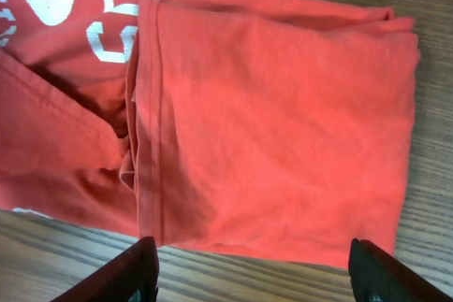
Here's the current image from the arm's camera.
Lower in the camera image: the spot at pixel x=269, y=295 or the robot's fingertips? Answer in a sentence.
In the camera image, the spot at pixel x=269, y=295 appears lower than the robot's fingertips.
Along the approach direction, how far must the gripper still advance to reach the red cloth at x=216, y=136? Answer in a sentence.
The along-axis distance from the fingertips to the red cloth at x=216, y=136 works out to 10.3 cm.
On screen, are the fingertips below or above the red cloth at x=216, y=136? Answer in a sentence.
In the image, the fingertips are below the red cloth at x=216, y=136.
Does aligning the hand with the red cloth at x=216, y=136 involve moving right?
No
